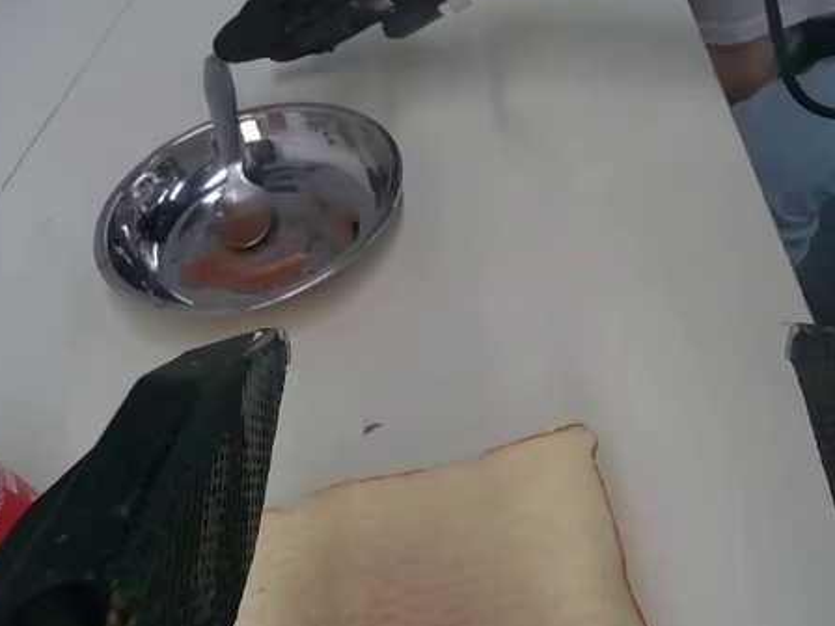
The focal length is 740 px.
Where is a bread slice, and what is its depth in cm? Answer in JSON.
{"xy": [455, 597], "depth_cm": 21.7}
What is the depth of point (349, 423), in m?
0.267
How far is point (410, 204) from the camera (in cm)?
34.6
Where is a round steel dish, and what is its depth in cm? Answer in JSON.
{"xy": [323, 161], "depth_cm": 36.3}
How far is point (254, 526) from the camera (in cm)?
8.7
